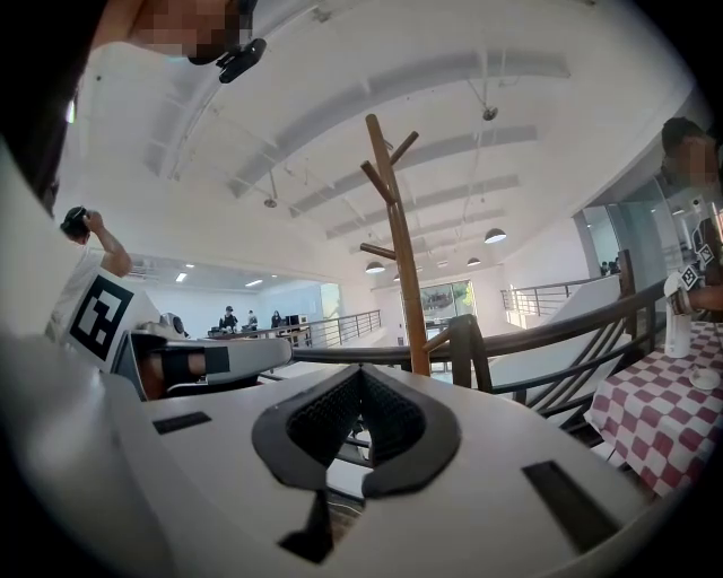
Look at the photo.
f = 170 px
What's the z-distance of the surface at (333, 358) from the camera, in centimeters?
Looks like 86.8 centimeters.
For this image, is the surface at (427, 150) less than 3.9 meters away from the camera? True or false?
True
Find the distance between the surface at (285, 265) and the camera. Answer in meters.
I'd estimate 4.263 meters.
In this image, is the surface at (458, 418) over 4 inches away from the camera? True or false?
False
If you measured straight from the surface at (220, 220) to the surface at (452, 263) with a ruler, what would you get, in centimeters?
About 691.1 centimeters, straight-line.
